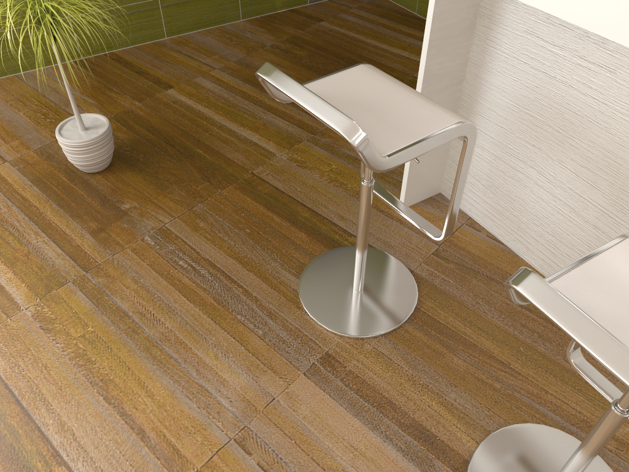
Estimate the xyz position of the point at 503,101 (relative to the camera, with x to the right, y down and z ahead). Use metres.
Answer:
(0.64, -0.46, 1.84)

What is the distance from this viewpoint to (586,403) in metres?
1.62

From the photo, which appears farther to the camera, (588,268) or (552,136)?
(552,136)

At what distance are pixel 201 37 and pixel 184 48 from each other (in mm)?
169

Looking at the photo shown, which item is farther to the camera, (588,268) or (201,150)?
(201,150)

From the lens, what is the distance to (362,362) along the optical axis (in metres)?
1.71

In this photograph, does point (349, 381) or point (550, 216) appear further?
point (550, 216)

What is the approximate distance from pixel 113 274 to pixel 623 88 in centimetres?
173

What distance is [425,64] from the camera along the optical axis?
1808 mm

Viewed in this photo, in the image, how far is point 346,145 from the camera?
2.57 metres

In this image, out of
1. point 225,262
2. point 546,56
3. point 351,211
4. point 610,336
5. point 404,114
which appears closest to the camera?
point 610,336

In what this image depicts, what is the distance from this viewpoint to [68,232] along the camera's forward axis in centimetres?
213

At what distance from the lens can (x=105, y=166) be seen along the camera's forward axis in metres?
2.41

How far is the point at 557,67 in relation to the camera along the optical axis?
1.62 m

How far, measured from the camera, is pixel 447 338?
5.84ft

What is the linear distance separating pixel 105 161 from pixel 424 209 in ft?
4.56

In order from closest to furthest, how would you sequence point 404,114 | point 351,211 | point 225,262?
point 404,114
point 225,262
point 351,211

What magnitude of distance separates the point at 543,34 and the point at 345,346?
3.69 ft

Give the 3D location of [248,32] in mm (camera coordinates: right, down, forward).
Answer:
(-421, -1298, 3473)

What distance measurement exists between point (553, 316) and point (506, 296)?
116cm

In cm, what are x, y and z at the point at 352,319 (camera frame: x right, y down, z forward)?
(13, 28, 182)

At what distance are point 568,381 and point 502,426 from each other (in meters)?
0.28

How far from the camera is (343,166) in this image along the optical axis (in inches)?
96.7
